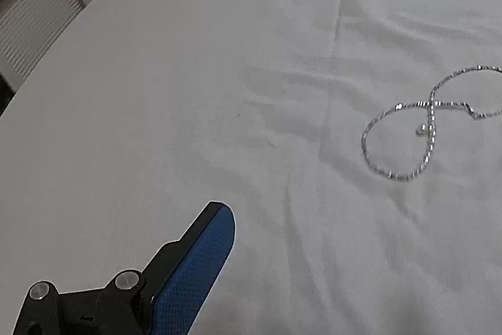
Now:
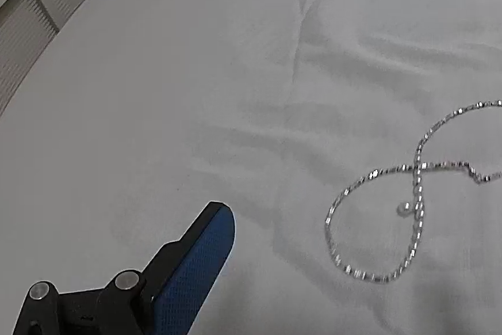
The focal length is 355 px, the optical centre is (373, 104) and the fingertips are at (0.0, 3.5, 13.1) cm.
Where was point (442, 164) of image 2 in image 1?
[450, 103]
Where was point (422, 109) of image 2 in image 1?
[436, 66]
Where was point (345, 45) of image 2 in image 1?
[377, 18]
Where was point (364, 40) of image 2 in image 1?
[391, 16]
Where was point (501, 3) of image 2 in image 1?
out of view
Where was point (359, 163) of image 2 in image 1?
[388, 99]
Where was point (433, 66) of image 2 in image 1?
[444, 38]
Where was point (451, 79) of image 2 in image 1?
[457, 48]
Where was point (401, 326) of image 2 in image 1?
[417, 211]
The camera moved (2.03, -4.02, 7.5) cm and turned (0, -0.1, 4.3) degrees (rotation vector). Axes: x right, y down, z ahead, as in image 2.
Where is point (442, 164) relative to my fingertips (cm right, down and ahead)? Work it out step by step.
In image 1: (450, 103)
Lens distortion: small
With the camera's turn undone = (450, 103) rotated by (0, 0.1, -4.3) degrees = (450, 97)
Disparity in y = 97 - 164 = -67 px
Pixels from centre = 97 - 104 = -7 px
Depth = (focal length × move down - pixels from centre × move ahead) / disparity = (355 × (-4.02) - (-7) × 7.5) / (-67) = (-1427.1 - (-52.5)) / (-67) = -1374.6 / (-67) = 20.5 cm
Right of the camera = (x - centre x) × depth / focal length = (442 - 373) × 20.5 / 355 = 4.0 cm
Down from the camera = (y - centre y) × depth / focal length = (164 - 104) × 20.5 / 355 = 3.5 cm
Offset = (right, down, depth) - fingertips = (4.0, 3.5, 20.5) - (0.0, 3.5, 13.1) = (4.0, 0.0, 7.4) cm
Between the fingers? no
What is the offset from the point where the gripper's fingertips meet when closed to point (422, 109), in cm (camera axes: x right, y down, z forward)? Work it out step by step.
In image 1: (436, 66)
Lens distortion: small
With the camera's turn undone = (436, 66) rotated by (0, 0.1, -4.3) degrees = (434, 61)
Disparity in y = 61 - 109 = -48 px
Pixels from centre = 61 - 104 = -43 px
Depth = (focal length × move down - pixels from centre × move ahead) / disparity = (355 × (-4.02) - (-43) × 7.5) / (-48) = (-1427.1 - (-322.5)) / (-48) = -1104.6 / (-48) = 23.0 cm
Right of the camera = (x - centre x) × depth / focal length = (422 - 373) × 23.0 / 355 = 3.2 cm
Down from the camera = (y - centre y) × depth / focal length = (109 - 104) × 23.0 / 355 = 0.3 cm
Offset = (right, down, depth) - fingertips = (3.2, 0.3, 23.0) - (0.0, 3.5, 13.1) = (3.2, -3.2, 9.9) cm
Between the fingers? no
